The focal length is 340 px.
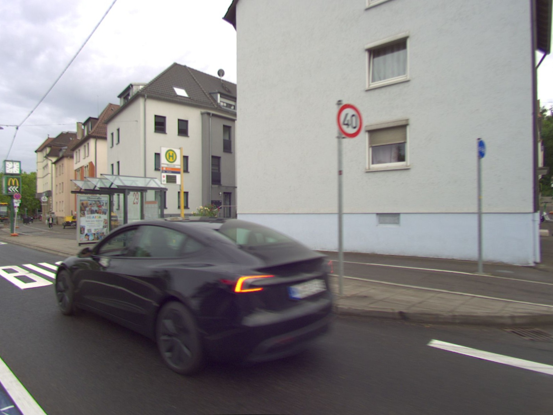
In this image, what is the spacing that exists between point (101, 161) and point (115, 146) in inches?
339

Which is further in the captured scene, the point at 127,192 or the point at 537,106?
the point at 127,192

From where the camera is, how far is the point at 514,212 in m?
9.26

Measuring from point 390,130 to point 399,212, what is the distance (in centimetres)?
258

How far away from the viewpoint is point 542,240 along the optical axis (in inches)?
363

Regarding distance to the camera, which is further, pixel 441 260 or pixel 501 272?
pixel 441 260

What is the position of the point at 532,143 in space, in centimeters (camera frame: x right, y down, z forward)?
(634, -154, 907)

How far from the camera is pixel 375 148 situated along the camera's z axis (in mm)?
11747

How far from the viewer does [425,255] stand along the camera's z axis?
10.5m

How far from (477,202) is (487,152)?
52.2 inches

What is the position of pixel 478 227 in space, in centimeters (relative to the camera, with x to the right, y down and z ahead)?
(542, 52, 971)

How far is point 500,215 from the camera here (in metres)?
9.42

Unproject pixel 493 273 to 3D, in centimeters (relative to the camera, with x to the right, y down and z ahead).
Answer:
(562, 166, 940)

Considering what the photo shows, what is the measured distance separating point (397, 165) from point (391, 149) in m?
0.73

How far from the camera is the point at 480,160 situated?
31.9ft

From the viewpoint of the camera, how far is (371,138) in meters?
11.5

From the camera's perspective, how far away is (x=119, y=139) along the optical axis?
1133 inches

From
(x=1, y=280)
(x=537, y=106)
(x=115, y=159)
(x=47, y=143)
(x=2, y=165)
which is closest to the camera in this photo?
(x=1, y=280)

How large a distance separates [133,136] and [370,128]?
20.2 meters

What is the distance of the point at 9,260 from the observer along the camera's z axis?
11184 mm

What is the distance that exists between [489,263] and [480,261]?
216 mm

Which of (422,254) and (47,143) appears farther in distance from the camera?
(47,143)

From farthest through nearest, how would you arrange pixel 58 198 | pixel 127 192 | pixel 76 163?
pixel 58 198
pixel 76 163
pixel 127 192
